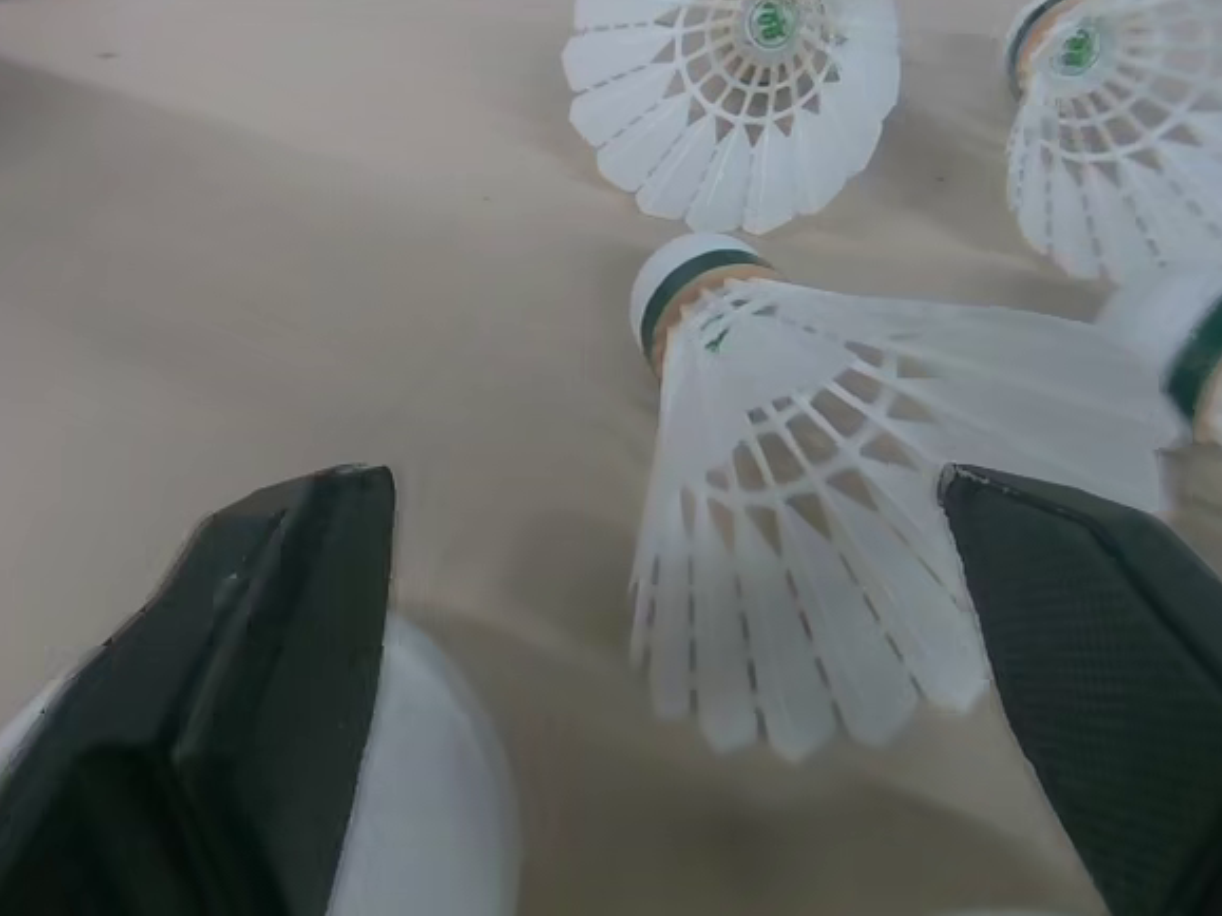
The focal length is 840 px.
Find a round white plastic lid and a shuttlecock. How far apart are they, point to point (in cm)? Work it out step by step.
Round white plastic lid: at (691, 245), depth ≈ 15.2 cm
Shuttlecock: at (733, 55), depth ≈ 17.8 cm
Offset in the image plane ≈ 4.8 cm
Depth offset = 17.8 − 15.2 = 2.6 cm
Distance = √(offset in the image plane² + depth offset²) = √(4.8² + 2.6²) = 5.5 cm
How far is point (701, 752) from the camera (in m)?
0.106
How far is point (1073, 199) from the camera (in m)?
0.166
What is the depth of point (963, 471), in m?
0.095
